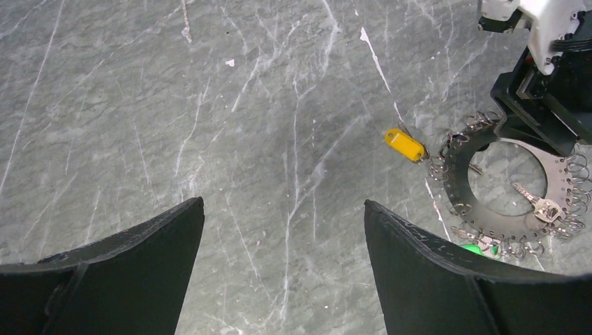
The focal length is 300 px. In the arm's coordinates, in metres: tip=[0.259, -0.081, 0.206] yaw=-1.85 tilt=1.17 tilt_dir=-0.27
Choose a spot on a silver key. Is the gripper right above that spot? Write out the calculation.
Silver key: pixel (547, 209)
Spot straight below the gripper: (295, 234)
Error right in the picture: about 0.277 m
Error up in the picture: about 0.027 m
Picture right, in the arm's axes = (cos(yaw), sin(yaw)) = (cos(-1.85), sin(-1.85)) = (-0.276, -0.961)
Picture up, in the arm's axes = (-sin(yaw), cos(yaw)) = (0.961, -0.276)
Move = error right * picture right + error up * picture up = 0.277 * (-0.276, -0.961) + 0.027 * (0.961, -0.276) = (-0.051, -0.274) m
Goal = tip + move = (0.259, -0.081) + (-0.051, -0.274) = (0.208, -0.355) m
Distance to move = sqrt((-0.051)^2 + (-0.274)^2) = 0.279 m
Lined up (within 0.02 m)? 0.279 >= 0.02, so no
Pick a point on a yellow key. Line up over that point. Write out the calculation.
Yellow key: pixel (401, 142)
Spot straight below the gripper: (295, 234)
Error right in the picture: about 0.123 m
Error up in the picture: about 0.105 m
Picture right, in the arm's axes = (cos(yaw), sin(yaw)) = (cos(-1.85), sin(-1.85)) = (-0.276, -0.961)
Picture up, in the arm's axes = (-sin(yaw), cos(yaw)) = (0.961, -0.276)
Move = error right * picture right + error up * picture up = 0.123 * (-0.276, -0.961) + 0.105 * (0.961, -0.276) = (0.067, -0.147) m
Goal = tip + move = (0.259, -0.081) + (0.067, -0.147) = (0.326, -0.228) m
Distance to move = sqrt(0.067^2 + (-0.147)^2) = 0.162 m
Already lined up (within 0.02 m)? 0.162 >= 0.02, so no
